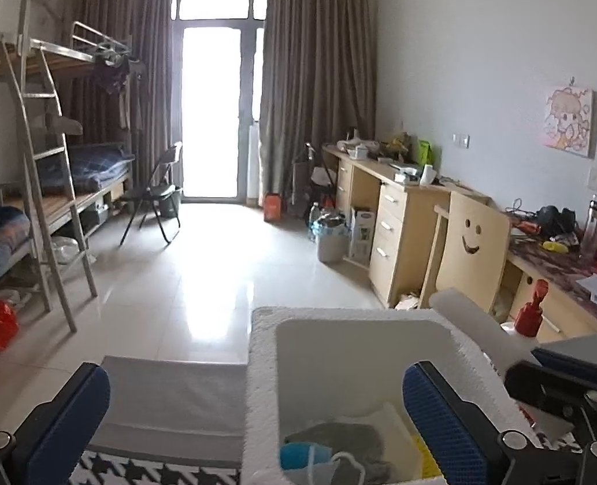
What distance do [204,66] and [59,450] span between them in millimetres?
3881

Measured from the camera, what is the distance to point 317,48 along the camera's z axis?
3.279 meters

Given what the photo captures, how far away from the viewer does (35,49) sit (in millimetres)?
1278

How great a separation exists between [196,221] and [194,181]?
0.691m

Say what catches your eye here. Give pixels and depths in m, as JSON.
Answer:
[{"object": "grey sock", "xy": [338, 440], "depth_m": 0.269}]

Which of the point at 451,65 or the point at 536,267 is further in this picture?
the point at 451,65

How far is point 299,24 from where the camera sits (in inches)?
124.30

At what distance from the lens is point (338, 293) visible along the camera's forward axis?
7.345ft

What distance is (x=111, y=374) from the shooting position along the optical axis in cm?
38.2

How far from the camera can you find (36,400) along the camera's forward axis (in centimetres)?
104.2

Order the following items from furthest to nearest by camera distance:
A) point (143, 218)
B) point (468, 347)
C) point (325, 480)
point (143, 218), point (468, 347), point (325, 480)

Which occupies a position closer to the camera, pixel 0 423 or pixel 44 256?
pixel 0 423

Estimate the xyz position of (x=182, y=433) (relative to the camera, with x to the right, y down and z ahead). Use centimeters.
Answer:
(-11.7, 20.0, 32.0)

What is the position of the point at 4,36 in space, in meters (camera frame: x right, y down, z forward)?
(-1.249, -0.956, 0.967)

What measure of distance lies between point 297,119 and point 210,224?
1.384 meters

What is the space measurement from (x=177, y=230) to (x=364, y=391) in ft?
9.608

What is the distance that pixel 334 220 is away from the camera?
2606 millimetres

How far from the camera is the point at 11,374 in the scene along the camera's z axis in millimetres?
1111
